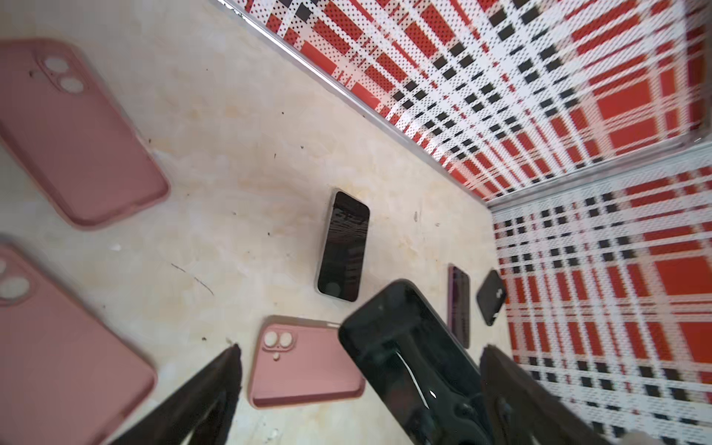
### Taking the black phone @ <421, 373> as the fixed target, in which direction, right or left, must the pink phone case @ <312, 373> travel within the frame?
[A] left
[B] right
[B]

### Moving forward 5.7 centimeters, would the gripper's fingertips go farther than the pink phone case @ <312, 373>?
[A] Yes
[B] No
[B]

### Approaching the black phone: gripper up or down in frame?
[A] up
[B] down
[B]

### Which way, closer to the camera or farther from it, must the pink phone case @ <312, 373> be carried to arrive at the black phone?
[A] closer
[B] farther
[A]

